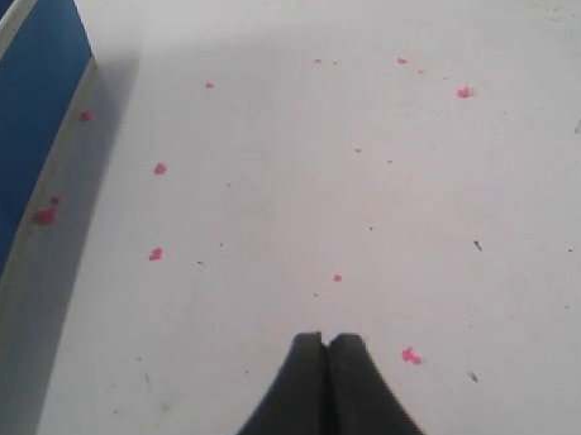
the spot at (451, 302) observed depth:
292 millimeters
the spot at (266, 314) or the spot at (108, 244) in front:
the spot at (266, 314)
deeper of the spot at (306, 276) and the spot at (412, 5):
the spot at (412, 5)
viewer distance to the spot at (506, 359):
267 millimeters
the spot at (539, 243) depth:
311 millimeters
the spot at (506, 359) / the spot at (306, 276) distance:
103 millimeters
